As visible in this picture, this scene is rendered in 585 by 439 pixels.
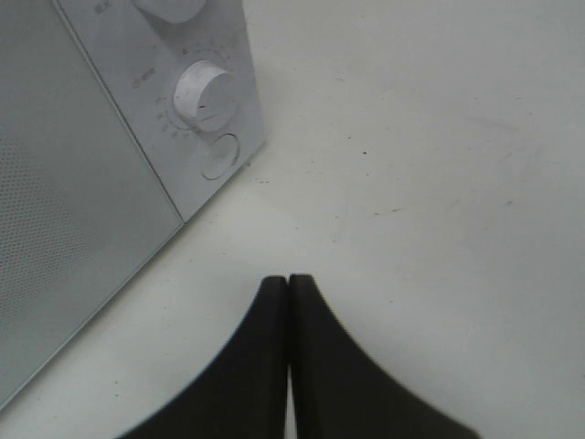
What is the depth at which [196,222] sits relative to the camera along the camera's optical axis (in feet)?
1.205

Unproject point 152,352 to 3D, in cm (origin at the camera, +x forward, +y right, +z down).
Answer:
(32.1, -9.8, 10.8)

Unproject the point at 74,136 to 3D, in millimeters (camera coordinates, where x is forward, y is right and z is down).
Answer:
(229, -109, -32)

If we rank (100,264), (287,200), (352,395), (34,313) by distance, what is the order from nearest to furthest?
(352,395) < (34,313) < (100,264) < (287,200)

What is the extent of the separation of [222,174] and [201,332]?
120mm

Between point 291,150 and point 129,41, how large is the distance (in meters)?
0.194

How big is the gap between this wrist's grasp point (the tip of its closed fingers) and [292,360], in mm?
22

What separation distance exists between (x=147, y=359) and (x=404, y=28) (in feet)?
1.337

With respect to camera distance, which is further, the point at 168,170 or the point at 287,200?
the point at 287,200

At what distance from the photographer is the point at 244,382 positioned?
0.072 m

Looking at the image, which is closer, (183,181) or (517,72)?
(183,181)

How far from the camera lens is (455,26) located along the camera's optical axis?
0.482m

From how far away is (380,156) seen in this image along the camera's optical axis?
0.388 metres

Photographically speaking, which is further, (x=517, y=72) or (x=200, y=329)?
(x=517, y=72)

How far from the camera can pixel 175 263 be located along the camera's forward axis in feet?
1.160

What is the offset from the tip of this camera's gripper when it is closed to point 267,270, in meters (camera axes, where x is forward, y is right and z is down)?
(0.214, -0.017, 0.021)

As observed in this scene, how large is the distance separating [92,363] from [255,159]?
0.661 feet

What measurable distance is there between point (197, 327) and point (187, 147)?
0.421ft

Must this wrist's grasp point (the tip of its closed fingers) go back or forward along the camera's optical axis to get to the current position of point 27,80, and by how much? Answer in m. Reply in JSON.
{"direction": "forward", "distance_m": 0.076}

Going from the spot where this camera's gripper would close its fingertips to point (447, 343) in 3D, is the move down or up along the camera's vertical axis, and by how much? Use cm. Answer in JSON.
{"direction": "down", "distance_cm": 6.2}

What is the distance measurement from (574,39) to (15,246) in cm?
51.3

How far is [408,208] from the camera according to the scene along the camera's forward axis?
0.355 m

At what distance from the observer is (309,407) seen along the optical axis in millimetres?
67

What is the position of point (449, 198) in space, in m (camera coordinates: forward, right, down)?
(0.357, 0.125, -0.001)

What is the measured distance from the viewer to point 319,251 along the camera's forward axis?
13.39 inches

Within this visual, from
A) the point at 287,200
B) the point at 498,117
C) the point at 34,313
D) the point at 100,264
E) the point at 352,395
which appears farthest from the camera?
the point at 498,117

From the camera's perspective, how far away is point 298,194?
1.222ft
